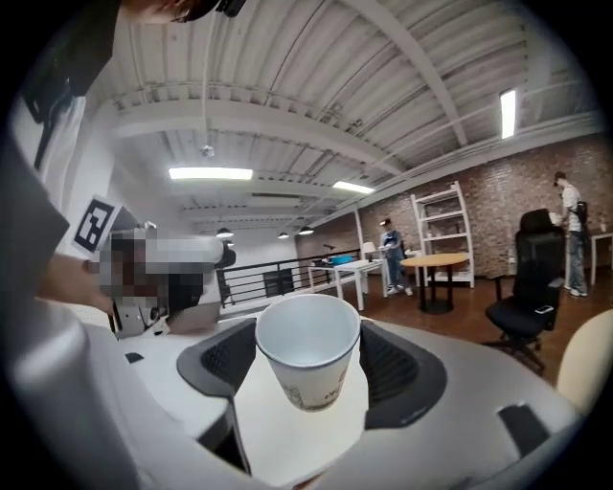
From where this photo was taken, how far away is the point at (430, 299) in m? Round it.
~1.9 m.
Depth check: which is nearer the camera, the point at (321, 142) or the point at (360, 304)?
The point at (321, 142).
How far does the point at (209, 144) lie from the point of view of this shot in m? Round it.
~1.7 m.
